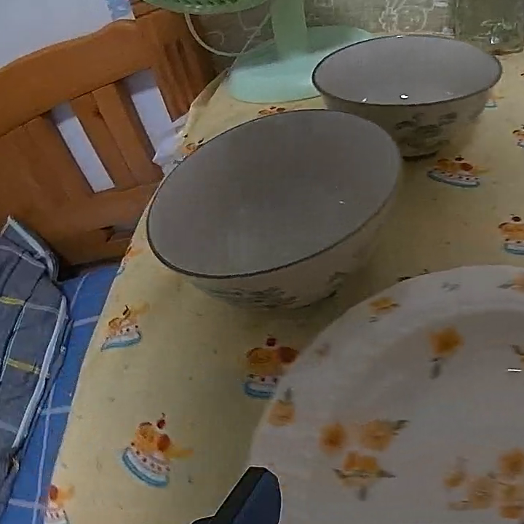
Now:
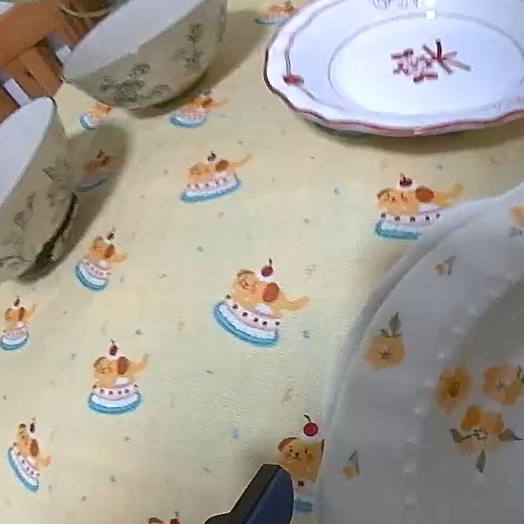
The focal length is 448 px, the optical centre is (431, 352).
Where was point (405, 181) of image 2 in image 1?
out of view
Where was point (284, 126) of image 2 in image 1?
out of view
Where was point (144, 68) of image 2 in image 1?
[452, 118]
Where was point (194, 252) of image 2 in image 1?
out of view
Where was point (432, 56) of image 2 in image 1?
out of view
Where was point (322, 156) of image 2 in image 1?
out of view
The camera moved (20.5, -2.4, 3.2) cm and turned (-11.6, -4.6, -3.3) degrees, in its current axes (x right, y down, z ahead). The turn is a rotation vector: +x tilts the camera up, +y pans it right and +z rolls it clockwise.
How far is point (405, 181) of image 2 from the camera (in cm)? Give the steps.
Same point in image 1: out of view, so can't triangulate
Depth: about 19.9 cm
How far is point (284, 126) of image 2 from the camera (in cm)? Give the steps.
Same point in image 1: out of view, so can't triangulate
Depth: about 21.8 cm
